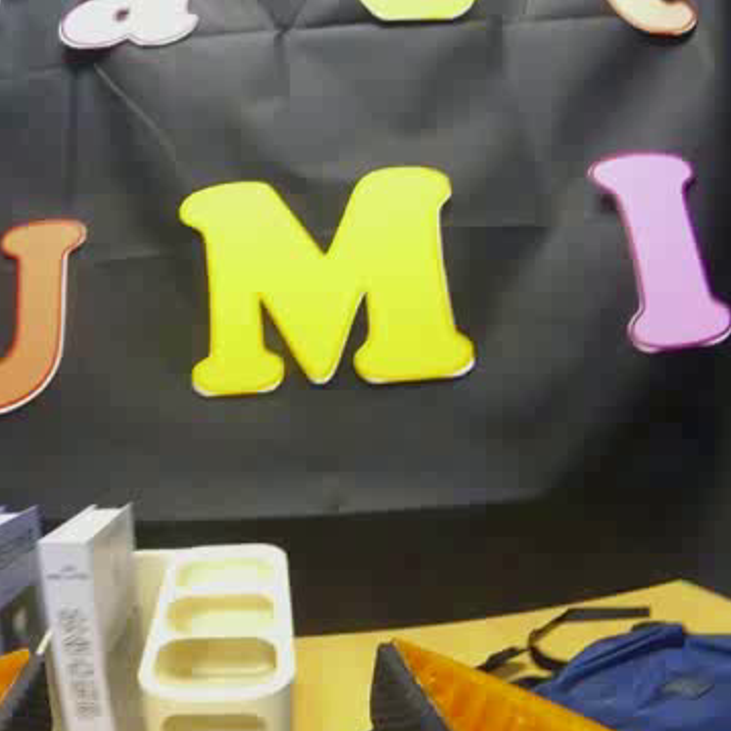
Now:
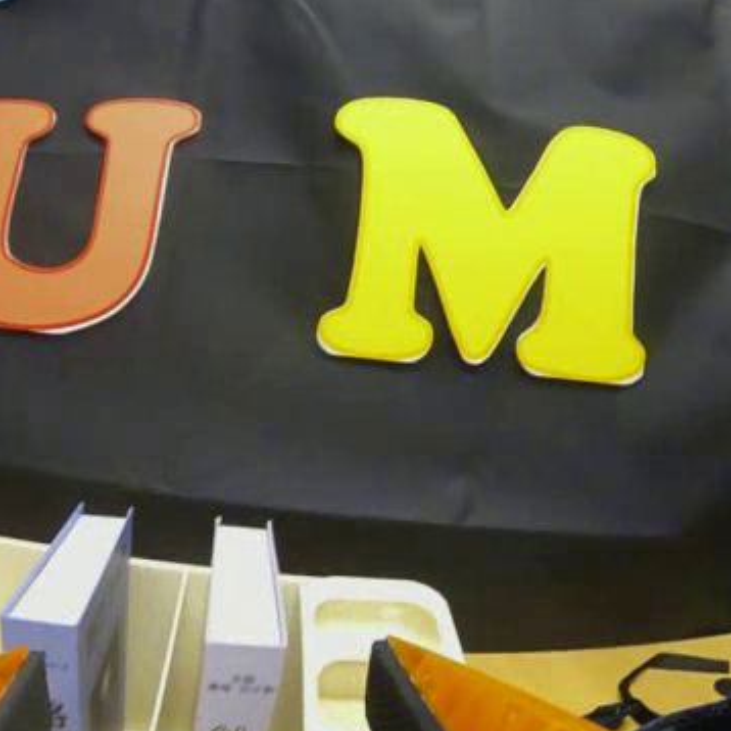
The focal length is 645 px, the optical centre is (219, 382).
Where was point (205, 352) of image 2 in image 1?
[111, 408]
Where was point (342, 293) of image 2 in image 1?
[206, 347]
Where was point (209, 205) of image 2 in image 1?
[98, 296]
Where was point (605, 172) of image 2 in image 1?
[405, 204]
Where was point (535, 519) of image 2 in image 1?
[409, 502]
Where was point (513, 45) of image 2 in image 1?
[317, 115]
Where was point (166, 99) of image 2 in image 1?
[57, 218]
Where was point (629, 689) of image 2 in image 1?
[539, 641]
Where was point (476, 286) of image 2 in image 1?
[311, 321]
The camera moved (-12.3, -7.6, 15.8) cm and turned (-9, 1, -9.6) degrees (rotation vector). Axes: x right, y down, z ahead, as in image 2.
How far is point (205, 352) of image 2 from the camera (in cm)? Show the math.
Match in image 1: (111, 408)
Lens distortion: small
With the camera's turn undone = (111, 408) rotated by (9, -1, 9.6) degrees = (104, 287)
Parallax in x = 104 - 205 = -101 px
Pixels from centre = 104 - 219 = -115 px
Depth = (focal length * move right - pixels from centre * move ahead) / parallax = (645 * (-12.3) - (-115) * 15.8) / (-101) = (-7933.5 - (-1817)) / (-101) = -6116.5 / (-101) = 60.6 cm
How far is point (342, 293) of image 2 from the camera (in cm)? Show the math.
Match in image 1: (206, 347)
Lens distortion: too large to triangulate
Depth ~ 58.2 cm
